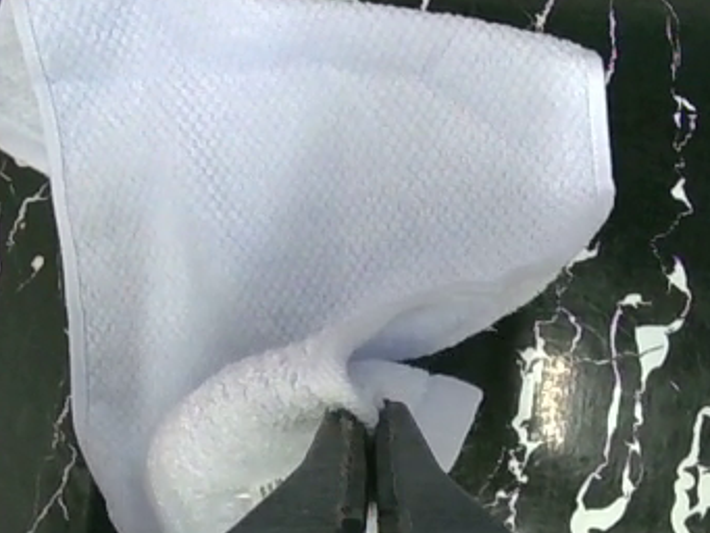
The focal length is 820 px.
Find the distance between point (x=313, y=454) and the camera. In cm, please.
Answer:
roughly 11.3 centimetres
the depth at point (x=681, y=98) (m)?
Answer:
roughly 0.326 metres
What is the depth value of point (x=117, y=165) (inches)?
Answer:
roughly 13.4 inches
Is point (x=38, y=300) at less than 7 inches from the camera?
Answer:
no
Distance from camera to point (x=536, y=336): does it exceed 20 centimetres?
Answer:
yes
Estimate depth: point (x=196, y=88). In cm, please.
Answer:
roughly 33.3 centimetres
